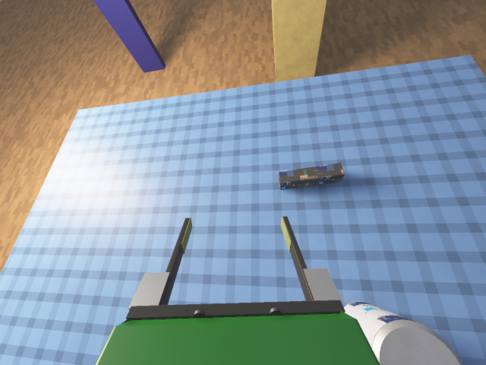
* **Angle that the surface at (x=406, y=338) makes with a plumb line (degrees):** 90 deg
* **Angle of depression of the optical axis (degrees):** 64 deg
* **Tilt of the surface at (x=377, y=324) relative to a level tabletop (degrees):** 90 deg
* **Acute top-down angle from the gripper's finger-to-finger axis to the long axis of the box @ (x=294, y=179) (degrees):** 3 deg
